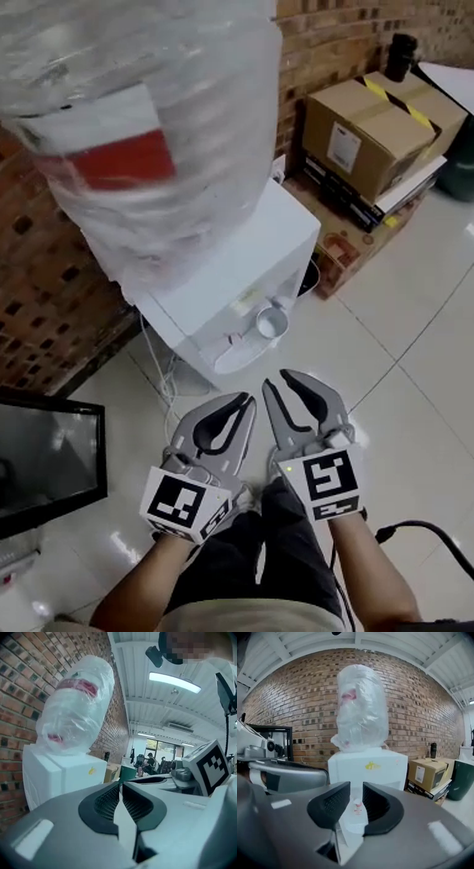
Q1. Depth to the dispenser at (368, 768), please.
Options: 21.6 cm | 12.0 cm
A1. 21.6 cm

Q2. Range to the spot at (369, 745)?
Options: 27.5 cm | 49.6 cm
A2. 27.5 cm

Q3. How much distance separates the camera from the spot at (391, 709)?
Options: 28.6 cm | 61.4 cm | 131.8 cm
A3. 61.4 cm

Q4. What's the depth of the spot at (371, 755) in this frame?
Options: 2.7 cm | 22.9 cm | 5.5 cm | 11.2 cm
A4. 22.9 cm

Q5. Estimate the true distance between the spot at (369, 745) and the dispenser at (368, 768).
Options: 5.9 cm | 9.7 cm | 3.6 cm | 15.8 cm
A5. 9.7 cm

